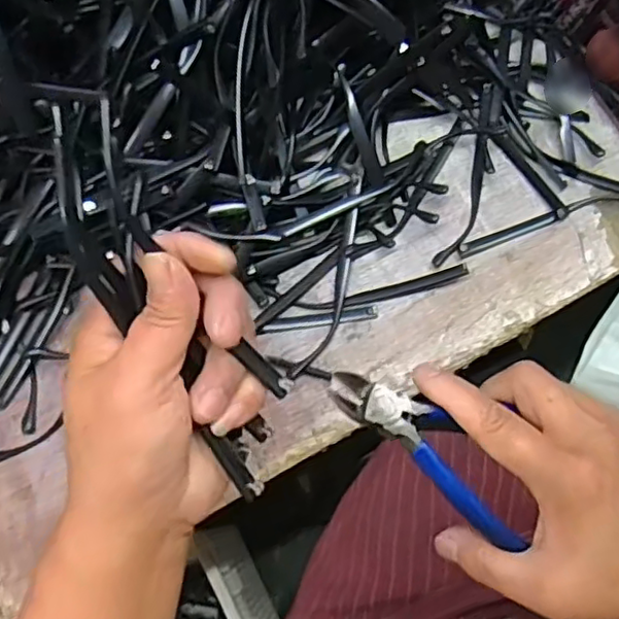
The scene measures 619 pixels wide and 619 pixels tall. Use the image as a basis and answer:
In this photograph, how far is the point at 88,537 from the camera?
0.257 metres

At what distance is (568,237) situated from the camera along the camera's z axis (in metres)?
0.427

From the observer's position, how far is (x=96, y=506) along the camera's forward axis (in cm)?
25.5

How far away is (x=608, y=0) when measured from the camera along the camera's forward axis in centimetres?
40.2

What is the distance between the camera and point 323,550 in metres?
0.521

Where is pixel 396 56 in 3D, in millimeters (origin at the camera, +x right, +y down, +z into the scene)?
(56, -162, 402)

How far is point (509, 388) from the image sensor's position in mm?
291

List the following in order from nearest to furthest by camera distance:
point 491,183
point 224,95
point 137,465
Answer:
point 137,465
point 224,95
point 491,183

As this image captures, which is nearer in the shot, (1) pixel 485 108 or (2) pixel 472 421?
(2) pixel 472 421

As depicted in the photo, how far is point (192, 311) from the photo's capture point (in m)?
0.259

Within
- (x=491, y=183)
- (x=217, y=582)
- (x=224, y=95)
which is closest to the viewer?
(x=224, y=95)

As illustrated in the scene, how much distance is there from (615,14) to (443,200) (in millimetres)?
171

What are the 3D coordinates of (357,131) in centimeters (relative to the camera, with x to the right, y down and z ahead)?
(3.2, -11.7, 41.9)

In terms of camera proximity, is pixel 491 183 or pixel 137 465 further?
pixel 491 183

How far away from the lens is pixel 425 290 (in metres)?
0.425

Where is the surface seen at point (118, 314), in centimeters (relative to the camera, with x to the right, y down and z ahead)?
(-7.1, 0.1, 26.3)

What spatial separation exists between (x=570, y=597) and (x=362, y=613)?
0.230 metres

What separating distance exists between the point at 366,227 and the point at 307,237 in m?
0.040

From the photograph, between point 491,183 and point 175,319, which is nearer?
point 175,319

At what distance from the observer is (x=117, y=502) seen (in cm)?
25.5

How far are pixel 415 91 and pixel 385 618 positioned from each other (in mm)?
352

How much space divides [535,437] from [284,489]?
0.904 metres
